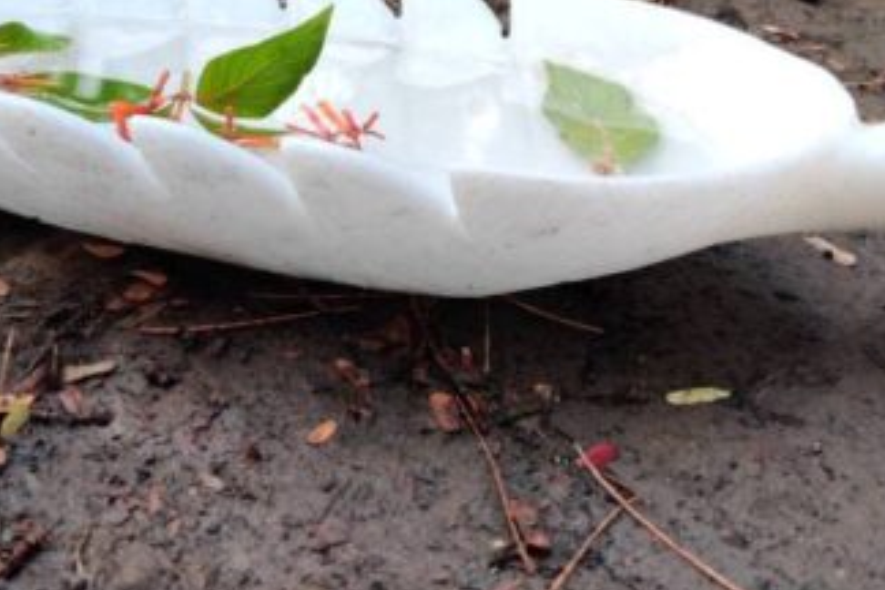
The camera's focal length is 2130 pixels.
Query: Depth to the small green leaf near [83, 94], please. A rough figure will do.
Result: The depth at the small green leaf near [83, 94] is 819 millimeters.
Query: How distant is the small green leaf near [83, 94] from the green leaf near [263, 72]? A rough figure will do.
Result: The straight-line distance between the green leaf near [263, 72] and the small green leaf near [83, 94] is 95 millimeters.
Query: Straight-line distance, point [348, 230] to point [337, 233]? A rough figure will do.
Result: The distance of point [348, 230] from point [337, 233] is about 5 millimeters.
